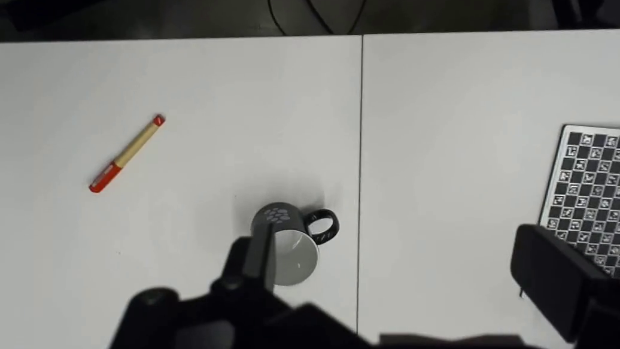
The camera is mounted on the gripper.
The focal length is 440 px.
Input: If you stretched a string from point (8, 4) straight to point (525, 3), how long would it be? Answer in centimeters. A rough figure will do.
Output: About 151 centimetres
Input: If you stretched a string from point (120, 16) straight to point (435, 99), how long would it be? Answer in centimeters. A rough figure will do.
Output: About 103 centimetres
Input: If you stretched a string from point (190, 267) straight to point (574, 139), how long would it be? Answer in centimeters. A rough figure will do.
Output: About 60 centimetres
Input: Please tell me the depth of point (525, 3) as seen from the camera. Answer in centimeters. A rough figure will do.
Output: About 143 centimetres
